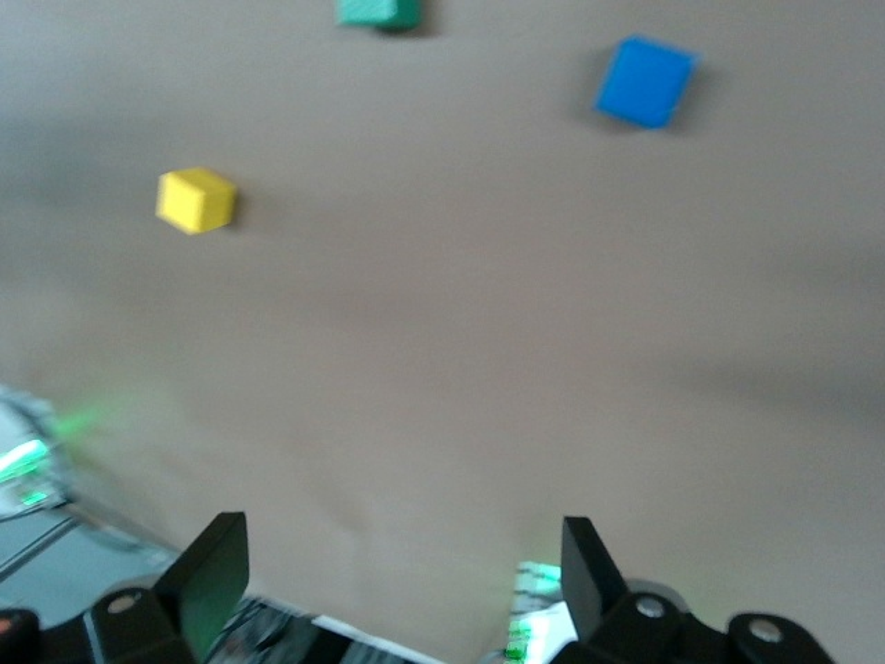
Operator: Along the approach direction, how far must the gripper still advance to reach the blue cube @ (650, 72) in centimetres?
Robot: Around 23.0cm forward.
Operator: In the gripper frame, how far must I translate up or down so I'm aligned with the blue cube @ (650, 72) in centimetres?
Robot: Approximately 21.6cm up.
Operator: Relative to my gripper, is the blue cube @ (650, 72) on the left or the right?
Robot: From what I can see, right.
